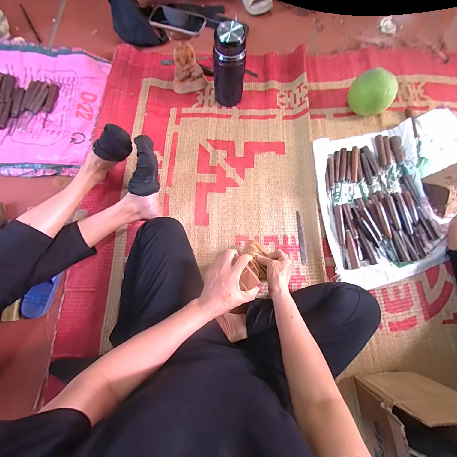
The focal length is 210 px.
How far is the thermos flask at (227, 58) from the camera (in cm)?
64.9
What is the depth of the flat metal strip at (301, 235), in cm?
64.8
